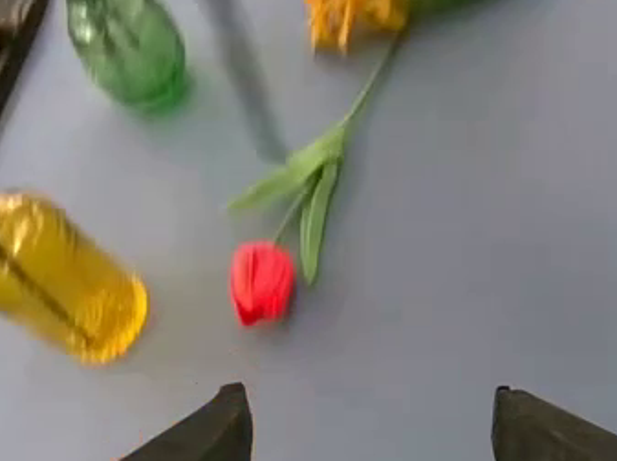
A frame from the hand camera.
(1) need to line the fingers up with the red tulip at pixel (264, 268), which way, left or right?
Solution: left
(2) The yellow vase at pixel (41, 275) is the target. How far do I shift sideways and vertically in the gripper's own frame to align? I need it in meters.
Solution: left: 0.151 meters and down: 0.030 meters
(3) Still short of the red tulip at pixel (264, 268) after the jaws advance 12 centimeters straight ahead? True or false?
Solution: true
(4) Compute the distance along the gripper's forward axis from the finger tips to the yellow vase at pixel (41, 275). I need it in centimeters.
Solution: about 18.7 centimeters
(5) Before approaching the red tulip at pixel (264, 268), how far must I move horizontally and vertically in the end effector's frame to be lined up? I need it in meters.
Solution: left: 0.041 meters and down: 0.033 meters
